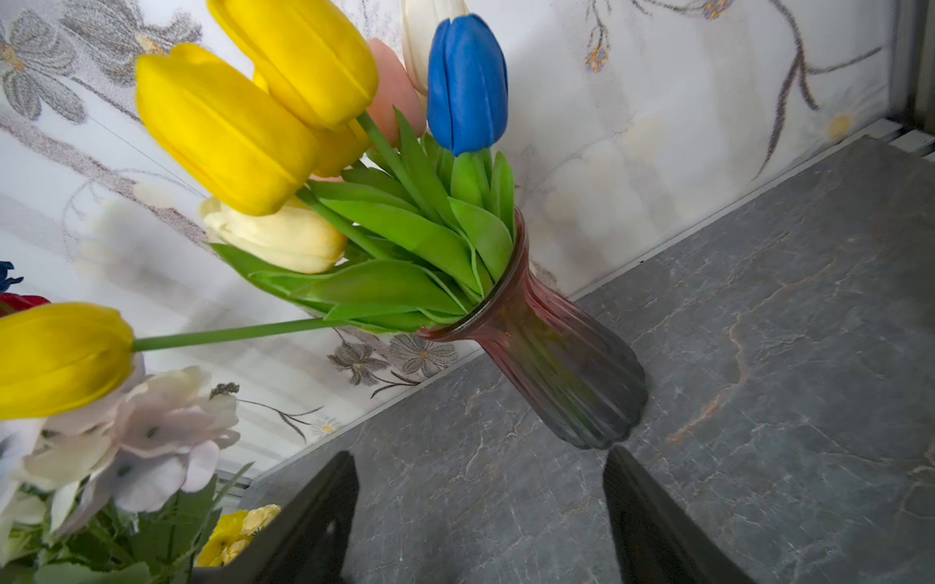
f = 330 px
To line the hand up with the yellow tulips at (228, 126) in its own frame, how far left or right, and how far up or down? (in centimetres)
Left 7.1 cm and up 8.3 cm
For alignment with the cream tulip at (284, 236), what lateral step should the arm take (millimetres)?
Left 74 mm
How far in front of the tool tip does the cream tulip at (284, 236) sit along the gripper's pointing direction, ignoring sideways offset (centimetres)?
5.7 cm
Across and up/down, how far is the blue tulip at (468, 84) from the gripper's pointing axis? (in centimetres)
Left 0.3 cm and up 9.5 cm
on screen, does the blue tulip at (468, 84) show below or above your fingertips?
Above
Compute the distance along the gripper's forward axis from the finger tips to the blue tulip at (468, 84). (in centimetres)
7.6 cm
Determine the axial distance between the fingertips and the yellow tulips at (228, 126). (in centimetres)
3.8 cm
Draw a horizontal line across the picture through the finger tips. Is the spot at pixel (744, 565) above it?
No
